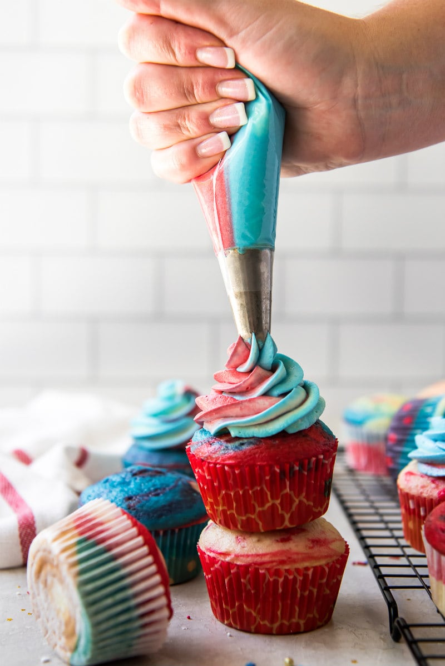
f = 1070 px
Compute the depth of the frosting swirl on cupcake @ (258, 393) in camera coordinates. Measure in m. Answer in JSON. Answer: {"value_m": 0.497}
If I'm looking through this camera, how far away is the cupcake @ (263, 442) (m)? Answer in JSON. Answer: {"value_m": 0.494}
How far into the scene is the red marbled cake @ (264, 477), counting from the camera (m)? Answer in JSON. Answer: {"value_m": 0.490}
